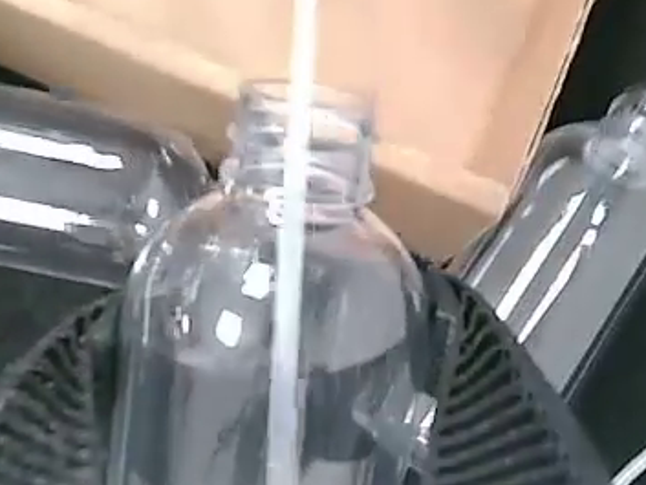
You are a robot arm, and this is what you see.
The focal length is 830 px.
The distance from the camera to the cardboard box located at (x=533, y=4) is 0.24 metres.
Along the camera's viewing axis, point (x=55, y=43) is 0.19 metres out.
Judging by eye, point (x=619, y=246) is 0.19 metres from the camera.
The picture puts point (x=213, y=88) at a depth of 0.18 metres.
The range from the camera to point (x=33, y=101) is 0.20 metres.
